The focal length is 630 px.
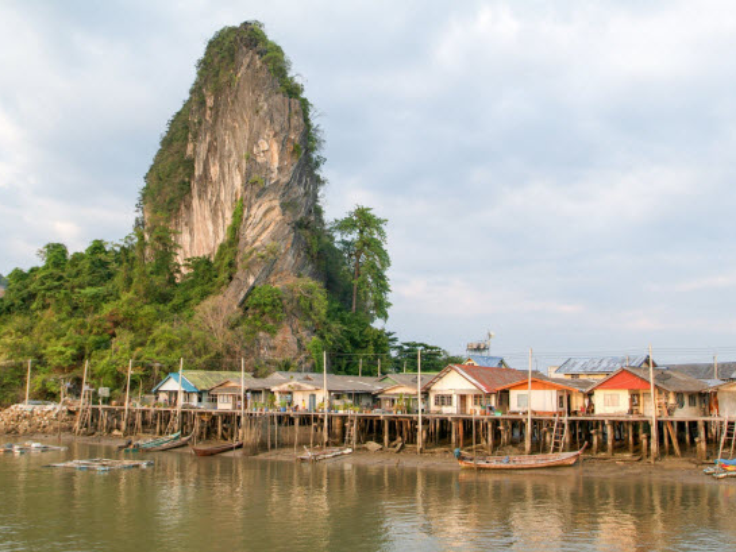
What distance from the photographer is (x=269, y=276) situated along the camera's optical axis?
2460 inches

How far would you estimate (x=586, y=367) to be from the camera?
1884 inches

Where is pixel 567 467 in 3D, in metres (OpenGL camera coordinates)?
(10.01, -9.60, -31.07)

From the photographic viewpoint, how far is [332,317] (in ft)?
216

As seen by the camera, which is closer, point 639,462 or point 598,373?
point 639,462

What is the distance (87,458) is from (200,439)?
369 inches

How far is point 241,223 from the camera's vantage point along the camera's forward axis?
66.4m

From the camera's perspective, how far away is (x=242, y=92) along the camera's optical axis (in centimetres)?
7098

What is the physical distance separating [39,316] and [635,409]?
2351 inches

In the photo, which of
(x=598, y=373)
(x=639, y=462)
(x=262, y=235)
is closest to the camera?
(x=639, y=462)

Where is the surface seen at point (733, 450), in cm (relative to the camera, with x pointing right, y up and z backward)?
(1861, -886, -3141)

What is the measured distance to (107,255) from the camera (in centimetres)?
7353

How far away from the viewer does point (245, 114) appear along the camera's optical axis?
229 ft

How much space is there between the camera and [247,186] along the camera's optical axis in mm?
66213

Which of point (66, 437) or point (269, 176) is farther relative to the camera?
point (269, 176)

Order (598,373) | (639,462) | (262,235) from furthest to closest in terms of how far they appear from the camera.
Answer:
1. (262,235)
2. (598,373)
3. (639,462)

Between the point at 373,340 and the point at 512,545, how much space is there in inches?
1903

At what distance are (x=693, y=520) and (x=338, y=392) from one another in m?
27.6

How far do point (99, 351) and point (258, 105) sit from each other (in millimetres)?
30289

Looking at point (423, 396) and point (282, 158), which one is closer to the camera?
point (423, 396)

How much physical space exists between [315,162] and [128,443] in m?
40.2

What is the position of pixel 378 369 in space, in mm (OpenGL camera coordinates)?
(1072, -9252, -62029)

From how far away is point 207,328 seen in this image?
5880 cm
